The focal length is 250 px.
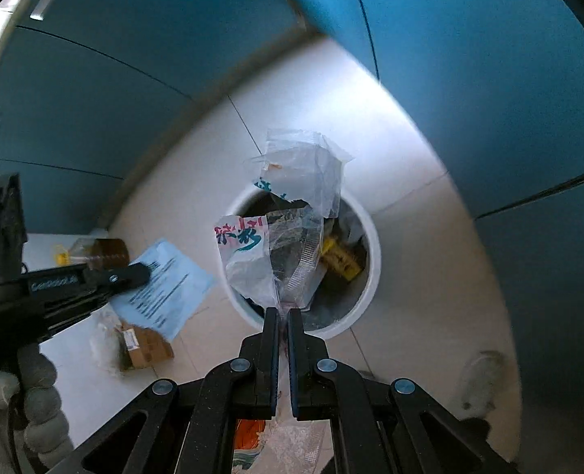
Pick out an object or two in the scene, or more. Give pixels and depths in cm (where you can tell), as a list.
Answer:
- brown bottle (107, 249): 84.6 cm
- round white trash bin (372, 260): 31.7 cm
- small carton (144, 345): 73.2 cm
- clear plastic wrapper (280, 235)

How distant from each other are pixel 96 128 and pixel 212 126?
0.371 metres

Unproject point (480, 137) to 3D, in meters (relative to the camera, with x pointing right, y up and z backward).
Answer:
(0.216, 0.119, -0.214)

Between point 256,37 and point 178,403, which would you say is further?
point 256,37

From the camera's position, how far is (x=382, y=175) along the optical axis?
0.492m

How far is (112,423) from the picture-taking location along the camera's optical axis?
0.042 m

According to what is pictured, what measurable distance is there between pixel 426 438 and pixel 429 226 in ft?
1.590

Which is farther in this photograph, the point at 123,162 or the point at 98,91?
the point at 123,162

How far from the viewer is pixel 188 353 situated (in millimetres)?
699

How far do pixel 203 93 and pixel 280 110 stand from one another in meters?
0.307

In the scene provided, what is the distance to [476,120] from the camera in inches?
7.89

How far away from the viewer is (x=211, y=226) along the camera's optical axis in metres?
0.657

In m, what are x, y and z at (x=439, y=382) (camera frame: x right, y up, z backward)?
(0.339, -0.321, -0.429)

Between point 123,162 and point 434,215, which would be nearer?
point 434,215

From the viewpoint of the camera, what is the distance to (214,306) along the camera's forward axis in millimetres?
652

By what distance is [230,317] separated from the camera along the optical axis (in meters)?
0.631

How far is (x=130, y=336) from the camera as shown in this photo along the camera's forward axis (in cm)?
70.7

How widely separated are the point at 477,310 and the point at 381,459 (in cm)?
53.2
